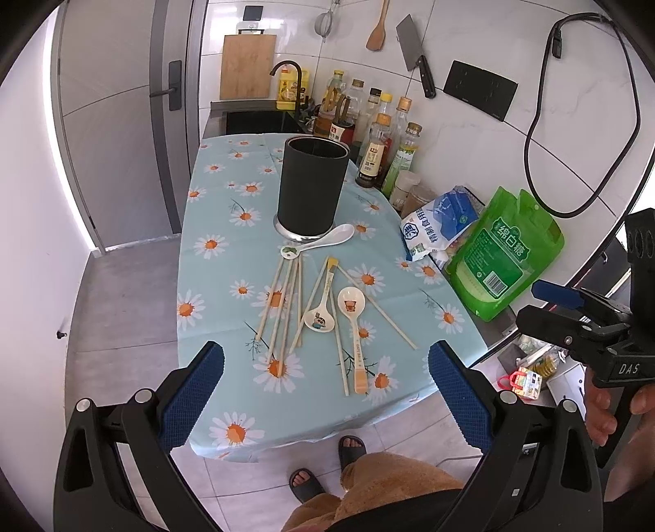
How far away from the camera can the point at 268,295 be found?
362 mm

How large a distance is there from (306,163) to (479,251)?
327mm

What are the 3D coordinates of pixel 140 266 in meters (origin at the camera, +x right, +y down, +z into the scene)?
(-1.252, -0.048, 1.337)

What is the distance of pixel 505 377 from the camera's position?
1.285 m

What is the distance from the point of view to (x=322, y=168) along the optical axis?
0.350 meters

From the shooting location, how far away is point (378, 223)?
533 millimetres

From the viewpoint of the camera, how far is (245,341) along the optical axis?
30.8cm

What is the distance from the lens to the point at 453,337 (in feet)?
1.221

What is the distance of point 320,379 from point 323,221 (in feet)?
0.868

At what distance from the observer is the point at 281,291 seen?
1.220ft

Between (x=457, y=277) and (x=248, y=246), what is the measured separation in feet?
1.281

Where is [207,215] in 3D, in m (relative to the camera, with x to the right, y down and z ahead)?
(-0.242, -0.116, 0.455)

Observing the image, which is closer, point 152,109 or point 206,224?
point 206,224

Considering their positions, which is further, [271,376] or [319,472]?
[319,472]

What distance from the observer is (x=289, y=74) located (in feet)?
3.100

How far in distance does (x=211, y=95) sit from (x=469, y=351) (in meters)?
1.435

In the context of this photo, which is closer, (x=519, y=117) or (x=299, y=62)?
(x=519, y=117)
